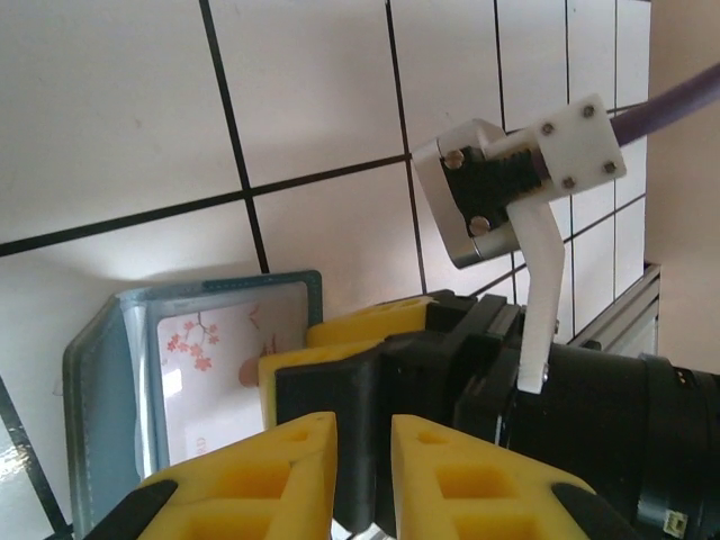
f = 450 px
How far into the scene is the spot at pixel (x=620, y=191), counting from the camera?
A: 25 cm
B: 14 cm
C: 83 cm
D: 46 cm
D

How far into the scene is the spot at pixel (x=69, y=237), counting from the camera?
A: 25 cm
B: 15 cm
B

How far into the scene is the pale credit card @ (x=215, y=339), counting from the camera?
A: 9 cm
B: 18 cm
B

